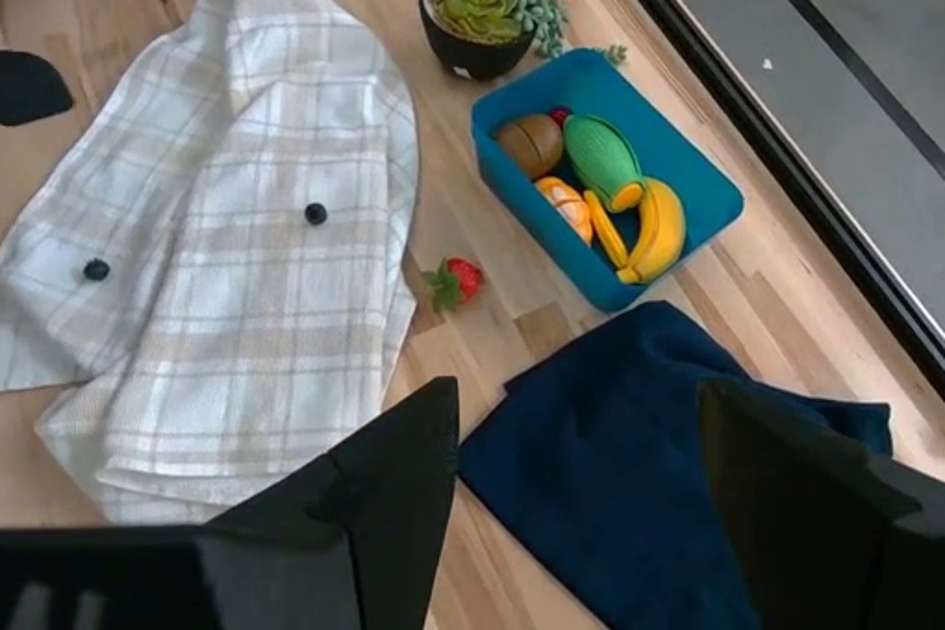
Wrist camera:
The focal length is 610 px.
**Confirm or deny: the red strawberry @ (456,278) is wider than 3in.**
no

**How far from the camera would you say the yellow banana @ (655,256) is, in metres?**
Maybe 0.450m.

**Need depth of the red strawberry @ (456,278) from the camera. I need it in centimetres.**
Looks like 41.9cm.

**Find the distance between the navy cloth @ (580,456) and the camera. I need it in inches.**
It's 15.9in away.

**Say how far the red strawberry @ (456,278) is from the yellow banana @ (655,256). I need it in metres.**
Looks like 0.148m.

